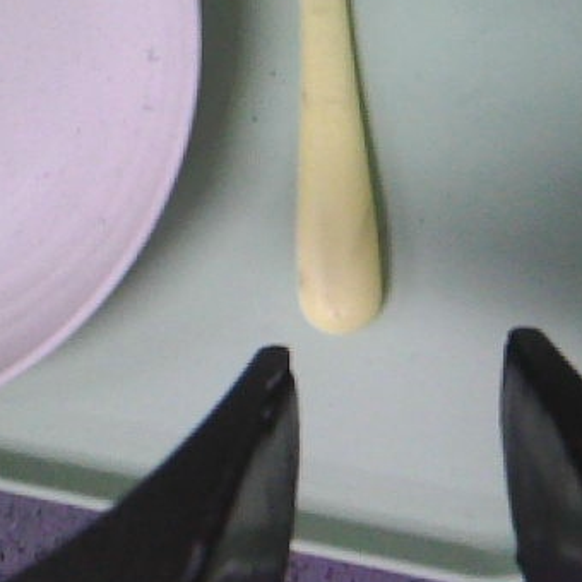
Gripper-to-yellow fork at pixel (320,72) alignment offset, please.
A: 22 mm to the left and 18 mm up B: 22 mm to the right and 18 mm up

A

